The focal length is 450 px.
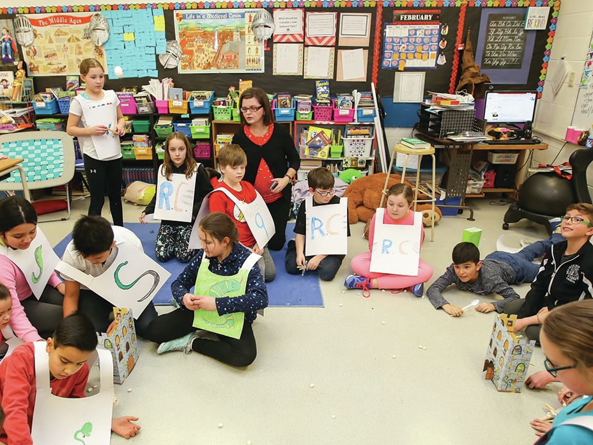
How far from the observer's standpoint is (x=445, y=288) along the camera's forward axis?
3176 millimetres

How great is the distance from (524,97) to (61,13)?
5073 mm

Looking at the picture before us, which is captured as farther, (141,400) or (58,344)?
(141,400)

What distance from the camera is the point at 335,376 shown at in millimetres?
2344

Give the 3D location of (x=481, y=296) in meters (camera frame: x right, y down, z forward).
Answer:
(1.29, 0.53, 3.22)

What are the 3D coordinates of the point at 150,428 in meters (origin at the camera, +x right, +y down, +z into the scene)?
(-0.66, 0.93, 1.96)

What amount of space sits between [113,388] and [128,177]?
145 inches

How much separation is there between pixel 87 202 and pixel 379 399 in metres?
4.15

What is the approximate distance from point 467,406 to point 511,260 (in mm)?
1518

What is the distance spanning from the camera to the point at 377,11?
486 cm

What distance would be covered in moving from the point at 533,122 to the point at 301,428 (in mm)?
4641

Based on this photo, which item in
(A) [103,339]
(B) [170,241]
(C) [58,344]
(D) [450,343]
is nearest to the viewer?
(C) [58,344]

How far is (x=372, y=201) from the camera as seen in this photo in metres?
4.49

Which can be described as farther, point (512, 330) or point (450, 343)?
point (450, 343)

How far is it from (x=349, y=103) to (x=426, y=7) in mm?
1260

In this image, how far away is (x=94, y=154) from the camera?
351 centimetres

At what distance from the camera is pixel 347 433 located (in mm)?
1992

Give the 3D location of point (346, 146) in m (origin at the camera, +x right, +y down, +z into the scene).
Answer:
(0.54, -0.84, 5.02)

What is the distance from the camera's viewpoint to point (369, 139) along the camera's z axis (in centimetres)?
498

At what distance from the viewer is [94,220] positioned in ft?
7.00

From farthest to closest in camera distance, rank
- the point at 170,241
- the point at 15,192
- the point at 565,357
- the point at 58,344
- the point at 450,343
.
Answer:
the point at 15,192 → the point at 170,241 → the point at 450,343 → the point at 58,344 → the point at 565,357

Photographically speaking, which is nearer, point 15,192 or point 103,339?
point 103,339

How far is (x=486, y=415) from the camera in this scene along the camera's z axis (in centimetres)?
213
